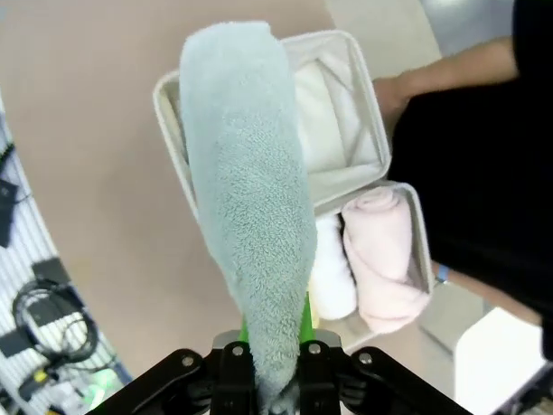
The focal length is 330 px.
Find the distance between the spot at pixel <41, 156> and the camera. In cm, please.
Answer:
44
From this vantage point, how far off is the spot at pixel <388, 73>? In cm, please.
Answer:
149
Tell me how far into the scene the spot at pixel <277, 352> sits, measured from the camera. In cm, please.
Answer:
11
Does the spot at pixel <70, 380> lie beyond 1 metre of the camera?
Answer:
no
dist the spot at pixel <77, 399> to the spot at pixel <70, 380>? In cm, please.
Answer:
5
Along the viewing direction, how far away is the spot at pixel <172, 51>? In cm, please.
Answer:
47
